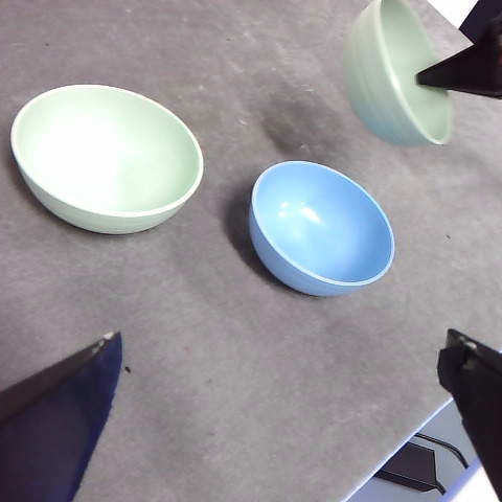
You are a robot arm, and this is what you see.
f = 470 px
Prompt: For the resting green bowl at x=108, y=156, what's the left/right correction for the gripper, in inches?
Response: 6.0 in to the left, roughly.

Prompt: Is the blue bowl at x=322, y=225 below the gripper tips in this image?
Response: No.

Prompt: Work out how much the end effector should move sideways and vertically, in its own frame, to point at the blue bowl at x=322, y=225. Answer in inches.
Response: Move the gripper 1.5 in to the right and 2.7 in down.

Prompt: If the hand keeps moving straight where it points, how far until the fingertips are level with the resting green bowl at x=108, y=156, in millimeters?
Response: Around 303 mm forward.

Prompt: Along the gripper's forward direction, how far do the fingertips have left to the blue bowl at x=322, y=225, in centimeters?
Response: Approx. 33.6 cm.

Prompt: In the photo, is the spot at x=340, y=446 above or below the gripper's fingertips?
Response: The spot at x=340, y=446 appears below the gripper's fingertips in the photo.

